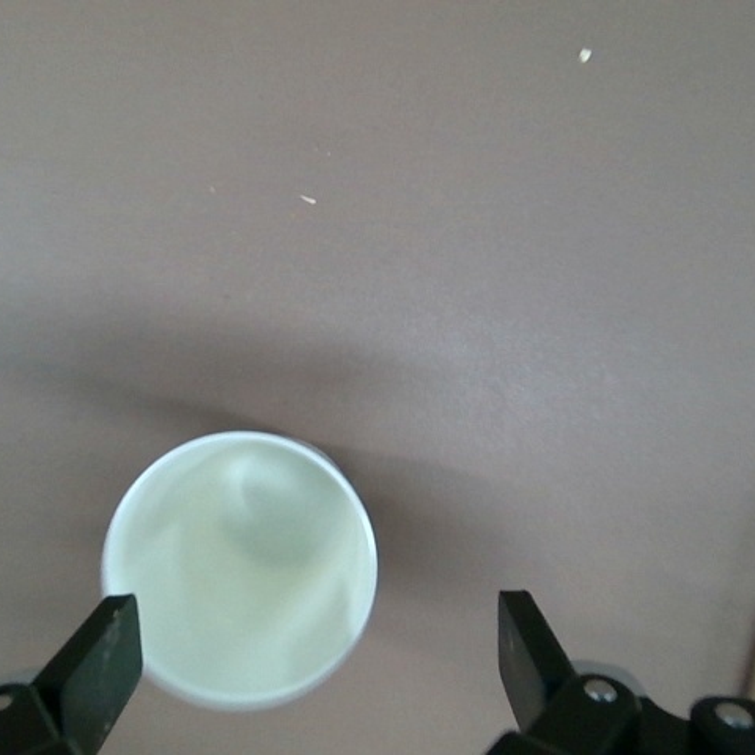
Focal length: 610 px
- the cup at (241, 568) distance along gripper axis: 6 centimetres
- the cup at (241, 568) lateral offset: left 3 centimetres
